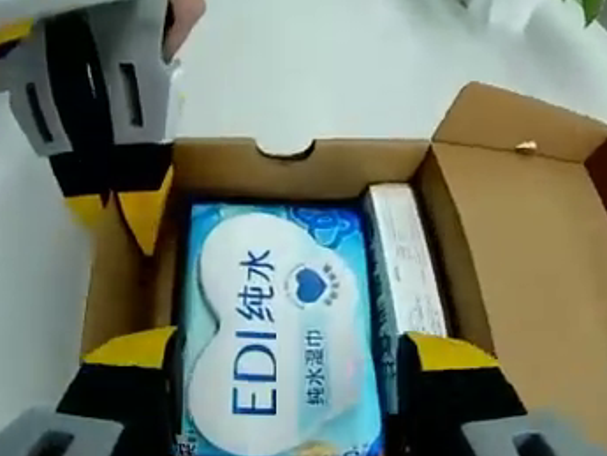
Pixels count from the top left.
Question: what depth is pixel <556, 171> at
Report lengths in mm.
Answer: 216 millimeters

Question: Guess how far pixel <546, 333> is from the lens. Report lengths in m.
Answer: 0.139 meters

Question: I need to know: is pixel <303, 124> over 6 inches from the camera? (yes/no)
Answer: Yes

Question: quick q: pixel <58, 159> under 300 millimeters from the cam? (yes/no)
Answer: Yes

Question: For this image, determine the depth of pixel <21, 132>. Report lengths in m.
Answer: 0.268 meters

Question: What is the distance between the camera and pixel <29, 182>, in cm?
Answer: 24.2 centimeters

